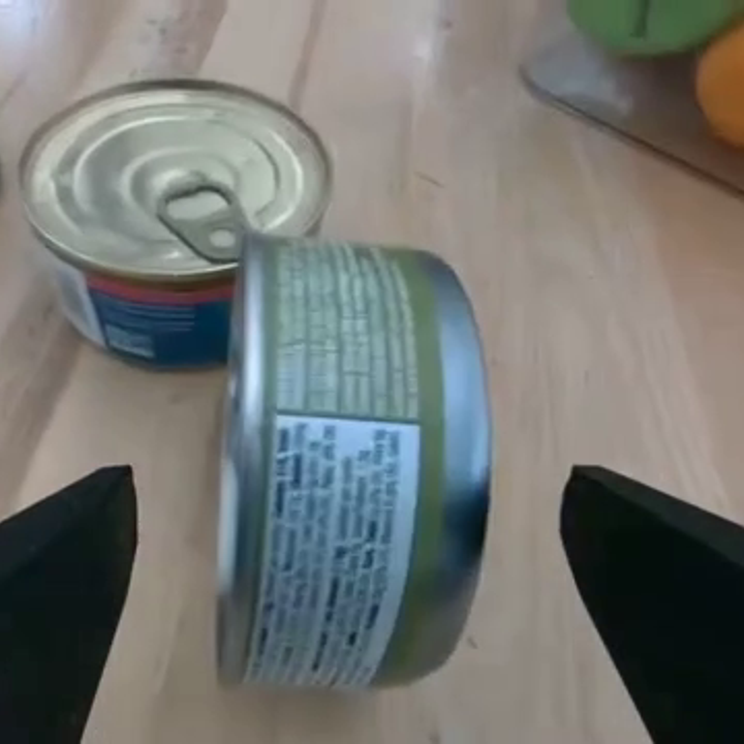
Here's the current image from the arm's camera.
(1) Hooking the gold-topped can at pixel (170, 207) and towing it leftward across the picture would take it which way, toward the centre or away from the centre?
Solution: away from the centre
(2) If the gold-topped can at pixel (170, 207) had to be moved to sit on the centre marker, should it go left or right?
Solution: right
